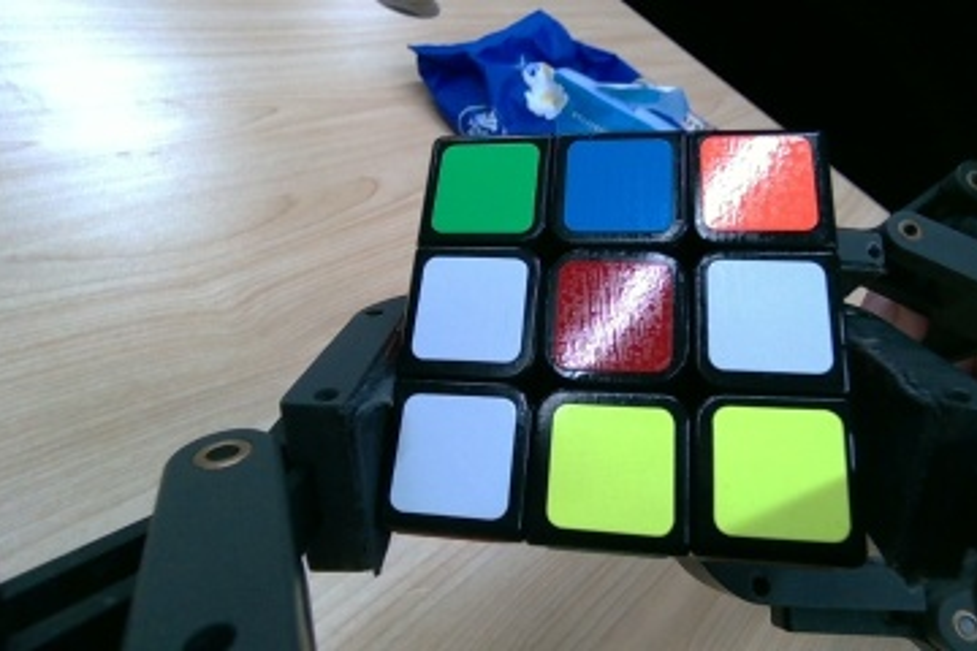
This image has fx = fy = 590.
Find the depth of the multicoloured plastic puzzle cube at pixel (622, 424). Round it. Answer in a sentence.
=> The depth of the multicoloured plastic puzzle cube at pixel (622, 424) is 0.08 meters.
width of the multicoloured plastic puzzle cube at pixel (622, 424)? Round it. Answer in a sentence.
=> Edge to edge, the multicoloured plastic puzzle cube at pixel (622, 424) spans 0.06 meters.
